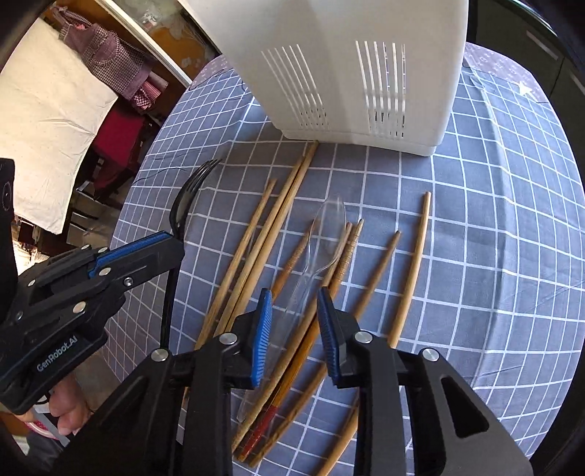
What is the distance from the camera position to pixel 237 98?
23.8cm

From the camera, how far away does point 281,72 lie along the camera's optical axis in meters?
0.107

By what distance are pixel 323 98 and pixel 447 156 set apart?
10.4cm

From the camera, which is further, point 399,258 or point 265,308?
point 399,258

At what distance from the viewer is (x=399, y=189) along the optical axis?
14.3 cm

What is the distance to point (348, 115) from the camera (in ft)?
0.428

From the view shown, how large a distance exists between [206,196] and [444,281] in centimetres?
21.0

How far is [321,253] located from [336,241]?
0.013 meters

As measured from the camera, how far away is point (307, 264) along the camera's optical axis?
0.505ft

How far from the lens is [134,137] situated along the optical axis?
3.235ft

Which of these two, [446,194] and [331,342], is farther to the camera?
[446,194]

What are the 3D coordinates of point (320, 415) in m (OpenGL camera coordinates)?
(0.021, -0.120, -0.122)

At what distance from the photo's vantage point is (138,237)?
0.237 metres

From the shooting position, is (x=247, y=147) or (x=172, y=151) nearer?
(x=247, y=147)

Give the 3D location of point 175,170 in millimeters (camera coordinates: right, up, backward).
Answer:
(-140, 86, -240)

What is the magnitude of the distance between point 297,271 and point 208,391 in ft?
0.366

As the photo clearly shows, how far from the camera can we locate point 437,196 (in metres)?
0.132
